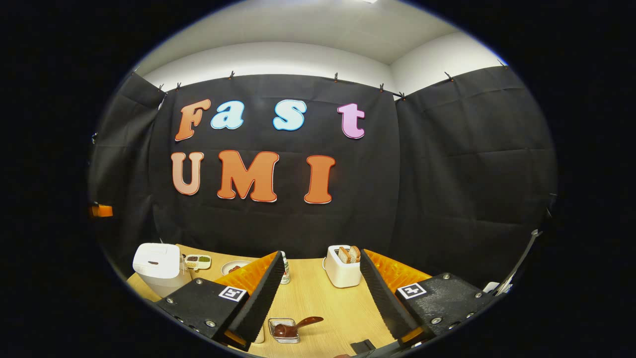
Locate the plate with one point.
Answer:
(233, 268)

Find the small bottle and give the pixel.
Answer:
(284,271)

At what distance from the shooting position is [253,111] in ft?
2.729

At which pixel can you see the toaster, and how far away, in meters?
(343, 271), 0.517 meters

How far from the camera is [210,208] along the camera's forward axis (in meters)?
0.803

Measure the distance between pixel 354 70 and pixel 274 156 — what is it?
1.224 m

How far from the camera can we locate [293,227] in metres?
0.909

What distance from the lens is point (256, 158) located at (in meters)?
0.844

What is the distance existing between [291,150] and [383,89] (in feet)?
3.157

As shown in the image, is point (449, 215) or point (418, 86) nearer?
point (449, 215)

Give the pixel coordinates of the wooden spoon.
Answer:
(298, 325)

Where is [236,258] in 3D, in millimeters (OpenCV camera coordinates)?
(-487, 510, 741)

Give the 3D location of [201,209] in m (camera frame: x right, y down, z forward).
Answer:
(-0.746, 0.199, 0.791)

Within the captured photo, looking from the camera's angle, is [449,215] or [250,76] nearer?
[449,215]

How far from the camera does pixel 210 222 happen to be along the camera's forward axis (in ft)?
2.647

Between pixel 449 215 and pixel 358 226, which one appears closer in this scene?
pixel 449 215

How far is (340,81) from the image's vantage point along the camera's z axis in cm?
95.1

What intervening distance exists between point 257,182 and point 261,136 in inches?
11.92

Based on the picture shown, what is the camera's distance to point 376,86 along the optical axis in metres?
1.163

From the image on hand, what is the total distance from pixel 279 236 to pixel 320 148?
654 mm

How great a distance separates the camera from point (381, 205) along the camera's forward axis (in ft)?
3.316
